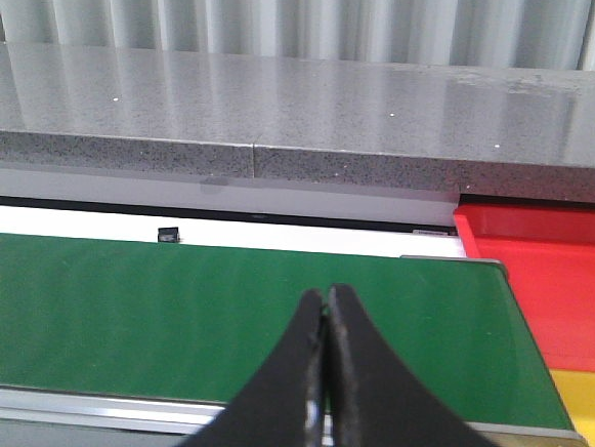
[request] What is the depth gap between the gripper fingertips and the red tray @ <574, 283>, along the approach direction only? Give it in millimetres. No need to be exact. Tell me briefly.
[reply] Roughly 328 millimeters.
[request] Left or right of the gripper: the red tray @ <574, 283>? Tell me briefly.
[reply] Right, that's it.
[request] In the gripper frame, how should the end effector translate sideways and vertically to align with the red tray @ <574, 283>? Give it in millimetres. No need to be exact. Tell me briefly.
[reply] It's 233 millimeters to the right and 184 millimeters down.
